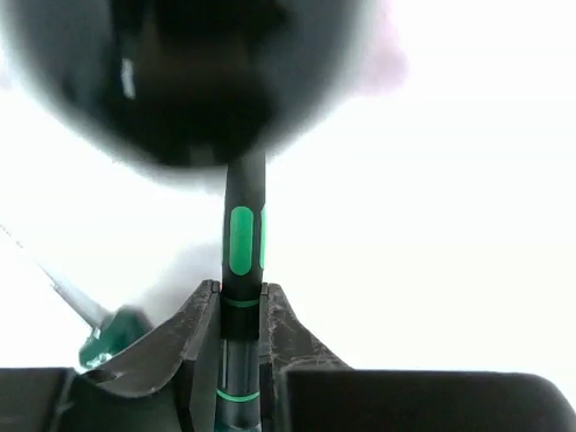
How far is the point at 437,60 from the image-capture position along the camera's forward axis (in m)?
0.156

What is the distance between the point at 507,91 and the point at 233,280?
11.4 cm

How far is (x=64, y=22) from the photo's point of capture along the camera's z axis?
0.130 metres

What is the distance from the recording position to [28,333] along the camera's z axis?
0.162 metres

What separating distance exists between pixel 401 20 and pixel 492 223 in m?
0.081

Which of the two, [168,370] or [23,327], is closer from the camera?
[168,370]

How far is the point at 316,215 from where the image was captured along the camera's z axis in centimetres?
16.5

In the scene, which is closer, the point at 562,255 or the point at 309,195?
the point at 309,195

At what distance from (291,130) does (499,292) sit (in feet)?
0.355

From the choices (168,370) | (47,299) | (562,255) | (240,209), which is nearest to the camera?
(168,370)

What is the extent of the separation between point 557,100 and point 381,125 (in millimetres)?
63

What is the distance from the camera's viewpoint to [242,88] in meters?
0.139

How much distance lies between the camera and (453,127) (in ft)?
0.537

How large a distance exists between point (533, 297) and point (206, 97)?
0.152 meters

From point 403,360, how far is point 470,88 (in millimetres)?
108

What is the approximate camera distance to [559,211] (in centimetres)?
18.0

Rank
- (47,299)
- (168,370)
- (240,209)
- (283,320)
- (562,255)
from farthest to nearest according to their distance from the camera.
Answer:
(562,255) > (47,299) > (240,209) > (283,320) > (168,370)

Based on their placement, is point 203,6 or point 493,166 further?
point 493,166

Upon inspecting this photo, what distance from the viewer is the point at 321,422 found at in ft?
0.103

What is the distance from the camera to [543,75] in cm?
16.3

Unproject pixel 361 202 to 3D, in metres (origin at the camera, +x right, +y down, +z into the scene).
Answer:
(0.026, -0.005, 0.167)

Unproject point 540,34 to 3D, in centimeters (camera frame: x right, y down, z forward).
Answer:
(8.3, -6.0, 15.9)

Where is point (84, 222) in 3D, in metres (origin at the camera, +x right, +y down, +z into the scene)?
(-0.070, 0.002, 0.153)
